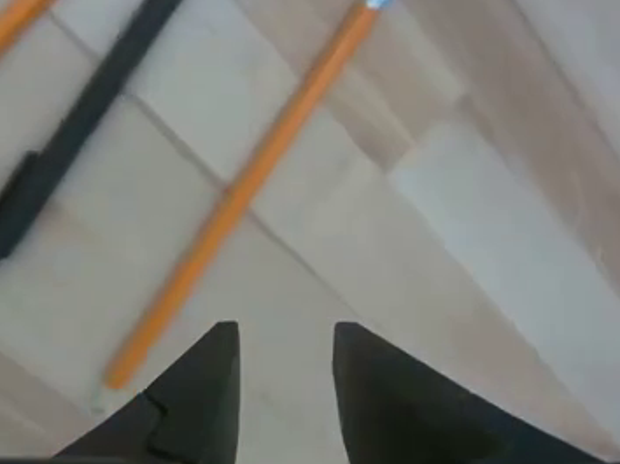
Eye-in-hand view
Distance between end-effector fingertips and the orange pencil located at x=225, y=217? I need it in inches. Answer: 3.7 inches
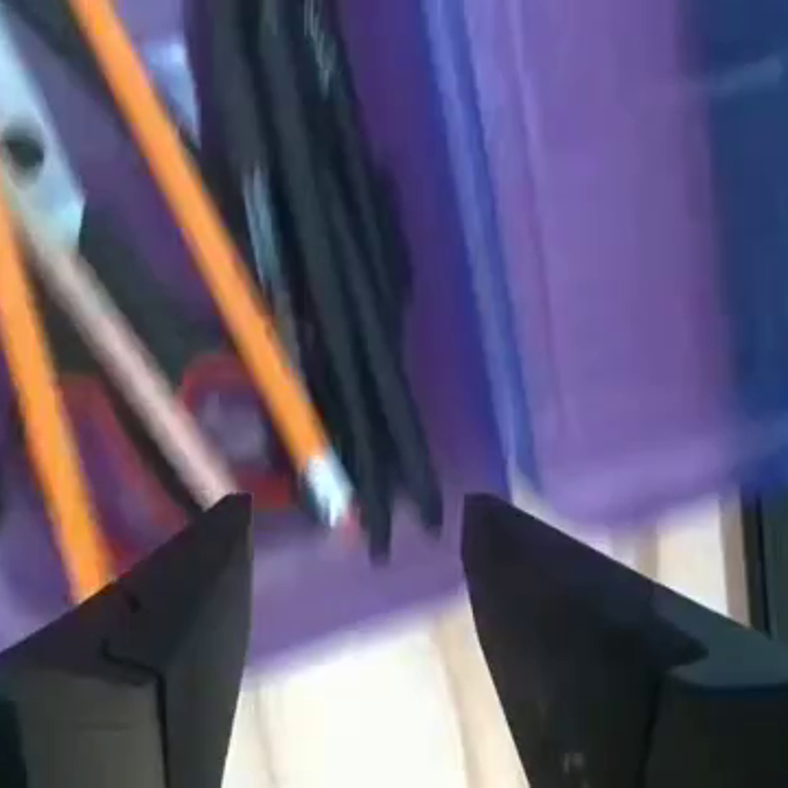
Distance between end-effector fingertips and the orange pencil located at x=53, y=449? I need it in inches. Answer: 2.9 inches
